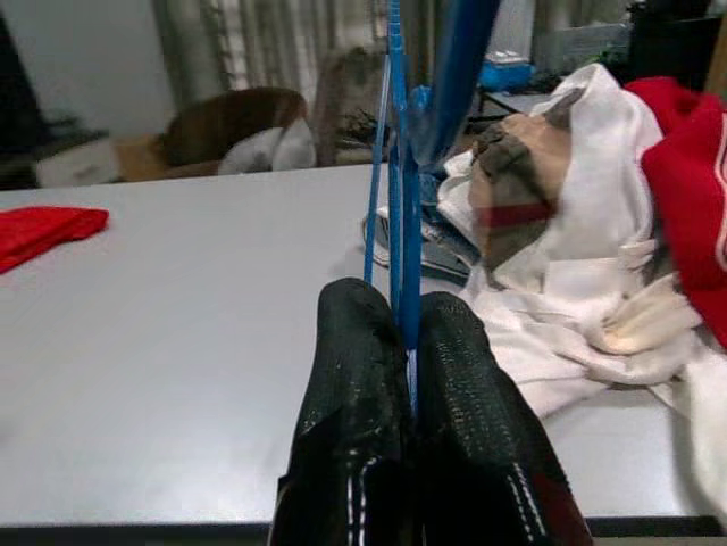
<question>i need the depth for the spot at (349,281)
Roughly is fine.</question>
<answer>It's about 0.09 meters away.</answer>
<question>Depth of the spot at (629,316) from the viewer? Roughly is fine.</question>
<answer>Maybe 0.31 meters.</answer>
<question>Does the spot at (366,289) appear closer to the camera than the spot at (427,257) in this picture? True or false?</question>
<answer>True</answer>
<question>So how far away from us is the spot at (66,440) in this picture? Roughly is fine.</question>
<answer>Its depth is about 0.29 meters.</answer>
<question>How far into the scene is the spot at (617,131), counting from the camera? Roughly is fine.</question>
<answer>Estimated at 0.35 meters.</answer>
